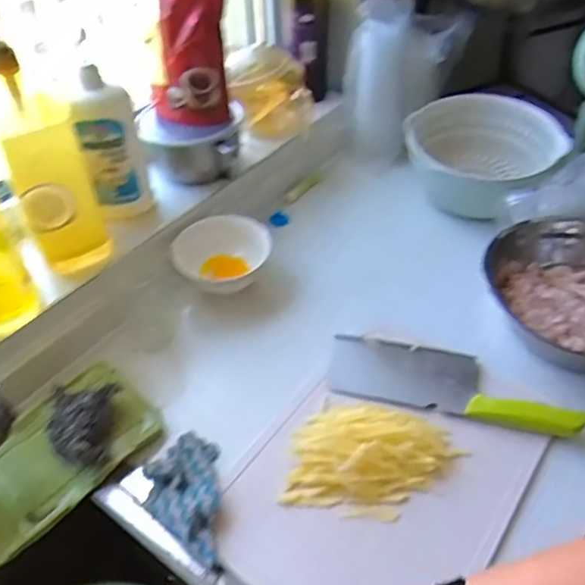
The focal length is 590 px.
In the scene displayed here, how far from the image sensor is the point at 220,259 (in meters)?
0.832

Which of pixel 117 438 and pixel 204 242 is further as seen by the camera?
pixel 204 242

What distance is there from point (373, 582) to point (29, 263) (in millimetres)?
525

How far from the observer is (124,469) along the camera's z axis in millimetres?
635

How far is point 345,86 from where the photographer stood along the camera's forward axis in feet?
3.298

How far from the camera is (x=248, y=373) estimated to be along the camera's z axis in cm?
78.8

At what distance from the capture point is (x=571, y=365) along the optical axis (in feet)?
2.242

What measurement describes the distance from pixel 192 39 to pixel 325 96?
0.378m

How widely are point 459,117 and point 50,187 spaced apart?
0.656 meters

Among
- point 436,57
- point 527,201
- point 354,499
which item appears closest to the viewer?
point 354,499

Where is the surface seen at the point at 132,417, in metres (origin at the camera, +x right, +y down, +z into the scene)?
(-0.174, 0.135, 0.651)

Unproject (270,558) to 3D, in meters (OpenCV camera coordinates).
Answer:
(-0.020, 0.244, 0.552)

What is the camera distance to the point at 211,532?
1.860ft

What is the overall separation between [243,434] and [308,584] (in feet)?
0.835

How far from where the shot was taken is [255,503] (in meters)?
0.590

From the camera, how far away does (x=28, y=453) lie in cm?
62.2

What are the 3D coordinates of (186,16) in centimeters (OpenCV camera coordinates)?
(-13.0, -33.9, 71.6)

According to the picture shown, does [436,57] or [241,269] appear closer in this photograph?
[241,269]

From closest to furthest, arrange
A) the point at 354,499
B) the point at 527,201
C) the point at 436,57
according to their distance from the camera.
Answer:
the point at 354,499 → the point at 527,201 → the point at 436,57

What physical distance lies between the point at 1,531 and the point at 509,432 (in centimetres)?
52.1

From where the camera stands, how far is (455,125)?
3.190 feet

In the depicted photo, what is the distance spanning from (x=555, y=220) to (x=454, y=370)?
269 millimetres

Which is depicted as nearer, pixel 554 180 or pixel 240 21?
pixel 554 180
